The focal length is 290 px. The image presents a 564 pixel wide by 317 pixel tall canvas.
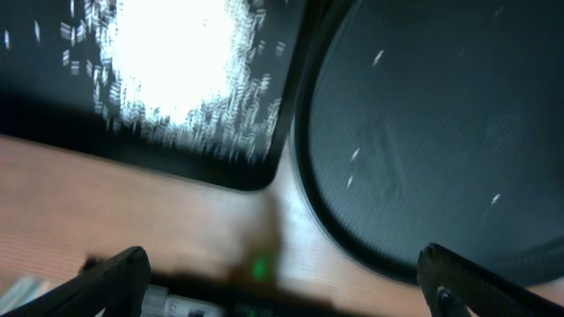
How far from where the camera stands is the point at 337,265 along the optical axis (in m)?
0.324

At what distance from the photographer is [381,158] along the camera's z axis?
25.5cm

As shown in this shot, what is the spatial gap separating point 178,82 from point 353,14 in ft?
0.476

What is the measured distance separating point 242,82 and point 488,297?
20.7cm

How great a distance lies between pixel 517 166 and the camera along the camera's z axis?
253mm

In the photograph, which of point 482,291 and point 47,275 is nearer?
point 482,291

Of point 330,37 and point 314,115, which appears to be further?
point 314,115

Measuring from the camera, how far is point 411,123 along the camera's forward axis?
240 millimetres

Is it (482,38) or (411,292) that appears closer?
(482,38)

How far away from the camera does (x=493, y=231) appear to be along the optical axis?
0.286 metres

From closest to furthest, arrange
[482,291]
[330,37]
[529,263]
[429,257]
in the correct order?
[482,291]
[429,257]
[330,37]
[529,263]

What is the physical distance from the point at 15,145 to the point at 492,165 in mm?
445

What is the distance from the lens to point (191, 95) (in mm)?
238

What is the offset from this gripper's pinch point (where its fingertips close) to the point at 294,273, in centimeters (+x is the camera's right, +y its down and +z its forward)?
(1.3, 10.0, 23.8)

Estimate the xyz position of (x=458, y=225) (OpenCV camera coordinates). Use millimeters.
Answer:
(175, 67, 285)

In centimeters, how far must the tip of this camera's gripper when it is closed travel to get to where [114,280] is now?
4.9

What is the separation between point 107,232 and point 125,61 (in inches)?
7.78

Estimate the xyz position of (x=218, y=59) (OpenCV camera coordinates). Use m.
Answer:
(-0.052, -0.078, 0.224)

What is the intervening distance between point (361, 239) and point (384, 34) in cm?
19.6

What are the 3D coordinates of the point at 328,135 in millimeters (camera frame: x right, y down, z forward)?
(38, -21, 246)

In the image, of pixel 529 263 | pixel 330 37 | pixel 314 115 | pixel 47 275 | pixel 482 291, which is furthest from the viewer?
pixel 47 275

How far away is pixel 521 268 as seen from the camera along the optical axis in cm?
30.1

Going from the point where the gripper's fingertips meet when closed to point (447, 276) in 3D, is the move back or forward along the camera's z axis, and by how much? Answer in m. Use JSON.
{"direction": "back", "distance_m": 0.017}

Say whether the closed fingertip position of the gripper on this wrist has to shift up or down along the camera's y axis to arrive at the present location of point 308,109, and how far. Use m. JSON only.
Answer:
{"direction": "up", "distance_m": 0.074}

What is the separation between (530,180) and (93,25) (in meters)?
0.392

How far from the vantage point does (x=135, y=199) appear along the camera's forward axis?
0.968 feet

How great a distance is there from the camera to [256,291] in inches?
13.77
